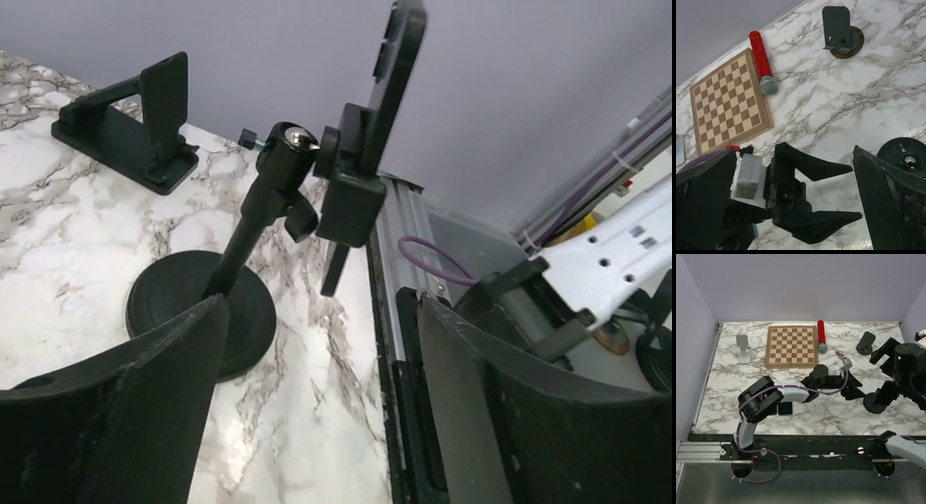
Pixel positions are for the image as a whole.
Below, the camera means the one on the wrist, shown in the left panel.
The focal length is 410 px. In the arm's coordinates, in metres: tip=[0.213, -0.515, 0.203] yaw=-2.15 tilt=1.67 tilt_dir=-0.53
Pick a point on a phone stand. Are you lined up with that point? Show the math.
Phone stand: at (253, 215)
Where the gripper would land if it went straight down: (207, 468)
Offset right in the picture: about -0.026 m (measured parallel to the ground, though from here the point appears right of the landing spot)
Offset up in the picture: about 0.092 m
Picture right, in the arm's axes = (cos(yaw), sin(yaw)) = (cos(-2.15), sin(-2.15)) = (-0.547, -0.837)
Picture up, in the arm's axes = (-sin(yaw), cos(yaw)) = (0.837, -0.547)
Move = offset right * picture right + offset up * picture up = -0.026 * (-0.547, -0.837) + 0.092 * (0.837, -0.547) = (0.091, -0.029) m
New position = tip + move = (0.213, -0.515) + (0.091, -0.029) = (0.304, -0.544) m
Length of the move = sqrt(0.091^2 + (-0.029)^2) = 0.096 m
Lined up (within 0.02 m)? 0.096 >= 0.02, so no
